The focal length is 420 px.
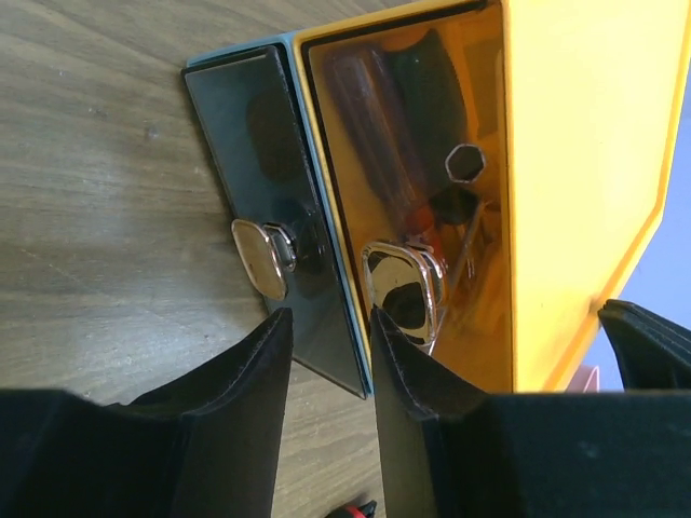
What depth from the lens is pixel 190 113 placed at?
0.190 m

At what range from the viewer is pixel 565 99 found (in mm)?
123

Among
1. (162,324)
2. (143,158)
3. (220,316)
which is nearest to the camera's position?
(143,158)

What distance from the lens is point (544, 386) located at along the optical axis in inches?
6.77

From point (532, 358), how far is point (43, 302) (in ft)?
0.612

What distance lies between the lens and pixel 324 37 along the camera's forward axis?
0.128 m

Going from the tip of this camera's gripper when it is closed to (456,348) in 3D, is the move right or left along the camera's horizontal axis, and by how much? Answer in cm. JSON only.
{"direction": "right", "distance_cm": 4.6}

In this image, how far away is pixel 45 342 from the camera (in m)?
0.167

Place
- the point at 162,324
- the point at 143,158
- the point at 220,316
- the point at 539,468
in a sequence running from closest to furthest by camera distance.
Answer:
the point at 539,468
the point at 143,158
the point at 162,324
the point at 220,316

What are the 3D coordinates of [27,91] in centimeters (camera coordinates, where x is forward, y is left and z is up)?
(14.7, 11.3, 6.1)

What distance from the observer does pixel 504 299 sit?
0.129 m

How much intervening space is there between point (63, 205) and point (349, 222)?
4.37 inches

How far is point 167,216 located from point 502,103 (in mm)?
152

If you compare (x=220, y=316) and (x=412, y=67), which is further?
(x=220, y=316)

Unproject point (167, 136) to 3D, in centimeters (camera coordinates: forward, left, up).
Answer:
(18.5, 7.9, 5.6)

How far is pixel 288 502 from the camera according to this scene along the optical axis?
11.60 inches

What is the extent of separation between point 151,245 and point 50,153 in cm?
5.2

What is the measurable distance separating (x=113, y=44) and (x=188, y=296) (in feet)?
0.366

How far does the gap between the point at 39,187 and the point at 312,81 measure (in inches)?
4.30

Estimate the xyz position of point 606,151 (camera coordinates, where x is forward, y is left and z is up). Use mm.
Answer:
(169, -104, 45)

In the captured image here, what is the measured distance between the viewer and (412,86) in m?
0.126

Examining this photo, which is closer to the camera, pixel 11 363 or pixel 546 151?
pixel 546 151

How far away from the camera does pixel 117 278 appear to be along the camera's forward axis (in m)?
0.182

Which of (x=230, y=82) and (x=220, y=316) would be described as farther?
(x=220, y=316)

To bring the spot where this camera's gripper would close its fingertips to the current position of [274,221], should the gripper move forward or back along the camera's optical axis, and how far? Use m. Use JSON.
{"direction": "forward", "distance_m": 0.034}

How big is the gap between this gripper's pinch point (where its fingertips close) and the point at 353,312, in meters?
0.031

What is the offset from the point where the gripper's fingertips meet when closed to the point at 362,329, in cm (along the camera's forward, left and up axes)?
(3.3, -1.2, -0.9)
